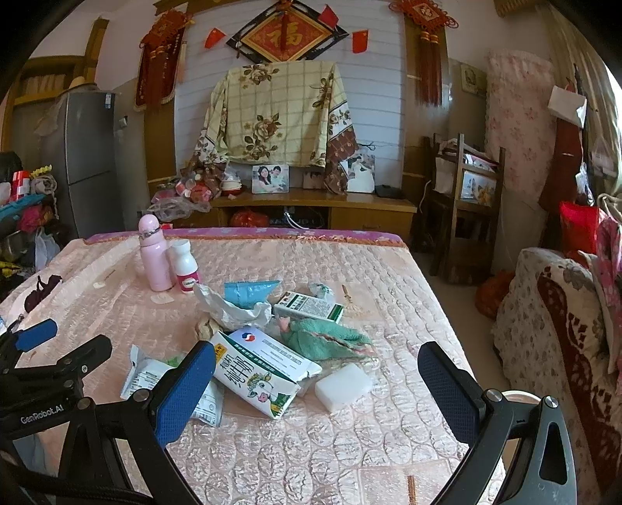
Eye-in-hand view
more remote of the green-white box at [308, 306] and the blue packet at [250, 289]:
the green-white box
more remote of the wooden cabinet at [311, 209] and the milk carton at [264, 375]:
the wooden cabinet
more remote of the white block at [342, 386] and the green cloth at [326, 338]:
the green cloth
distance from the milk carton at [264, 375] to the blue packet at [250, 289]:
11.8 centimetres
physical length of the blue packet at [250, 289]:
6.3 centimetres
